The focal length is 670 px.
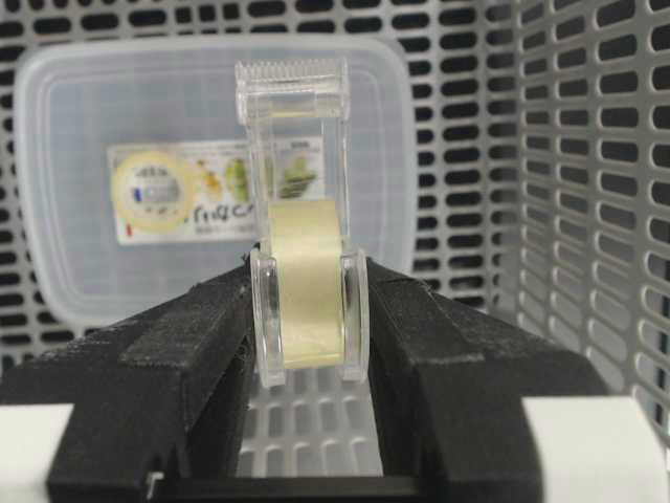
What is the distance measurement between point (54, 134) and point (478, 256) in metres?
0.28

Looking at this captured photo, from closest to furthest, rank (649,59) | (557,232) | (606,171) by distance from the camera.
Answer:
(649,59), (606,171), (557,232)

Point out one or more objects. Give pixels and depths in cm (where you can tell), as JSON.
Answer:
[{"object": "small clear plastic tape dispenser", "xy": [304, 262]}, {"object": "yellow-and-white printed label", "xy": [214, 189], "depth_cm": 35.4}]

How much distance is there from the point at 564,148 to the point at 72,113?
27.7 centimetres

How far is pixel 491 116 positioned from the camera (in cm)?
42.6

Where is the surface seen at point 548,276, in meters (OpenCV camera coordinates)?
(0.134, 0.017, 0.396)

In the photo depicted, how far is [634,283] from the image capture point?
0.31 m

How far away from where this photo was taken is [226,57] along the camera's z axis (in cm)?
34.0

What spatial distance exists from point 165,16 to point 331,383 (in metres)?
0.25

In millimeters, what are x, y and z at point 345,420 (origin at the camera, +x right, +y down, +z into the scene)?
(13, 100, 383)

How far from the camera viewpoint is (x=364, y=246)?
1.196 ft

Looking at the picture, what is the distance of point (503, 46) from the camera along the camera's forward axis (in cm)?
41.4

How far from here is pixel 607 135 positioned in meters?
0.32

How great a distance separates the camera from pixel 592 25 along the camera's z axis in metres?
0.32

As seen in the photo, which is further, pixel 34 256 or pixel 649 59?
pixel 34 256

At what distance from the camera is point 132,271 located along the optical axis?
0.36 m

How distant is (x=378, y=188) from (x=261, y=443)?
0.16m

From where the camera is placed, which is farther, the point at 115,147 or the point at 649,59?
the point at 115,147
